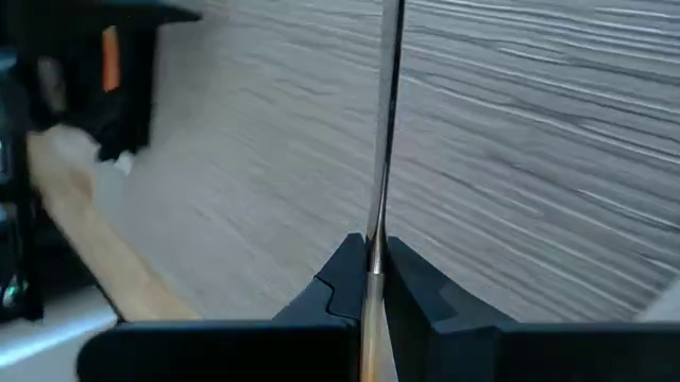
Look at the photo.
How much farther from the viewer is the thin silver knife near (385, 118) than the surface at (658, 301)?
Approximately 4.5 cm.
How much is the distance from the surface at (169, 165) to the thin silver knife near (385, 118)?
Approximately 19.7 cm.
Which is the far one, the surface at (49, 105) or the surface at (169, 165)?
The surface at (169, 165).
I want to know how far the surface at (49, 105) is from the surface at (601, 110).
Approximately 27.8 cm.
The surface at (652, 304) — depth?
Approximately 10.6 cm.
Give me the range from the camera to the surface at (661, 317).
Approximately 10.5 cm.
When you look at this picture and think about how far things are from the camera, which would you say is nearer, the surface at (526, 302) or the surface at (601, 110)?
The surface at (601, 110).
